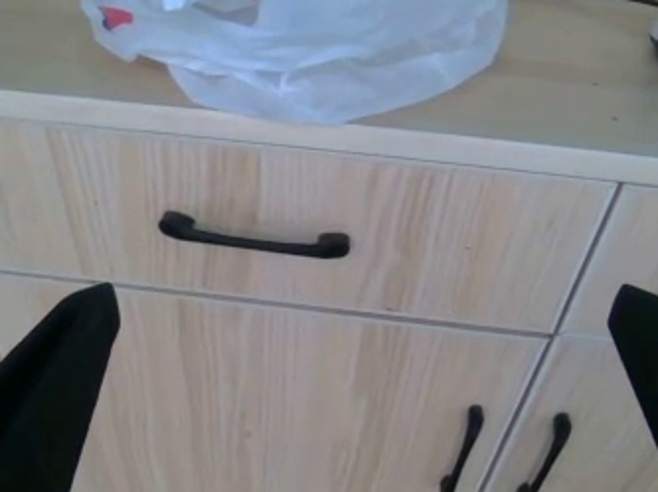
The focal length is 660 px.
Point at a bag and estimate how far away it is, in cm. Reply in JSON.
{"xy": [311, 42], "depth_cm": 35.9}
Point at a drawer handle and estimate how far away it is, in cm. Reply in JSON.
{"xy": [329, 247], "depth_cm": 44.4}
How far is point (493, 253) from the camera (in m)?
0.450
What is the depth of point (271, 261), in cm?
47.2
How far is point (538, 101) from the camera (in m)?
0.436
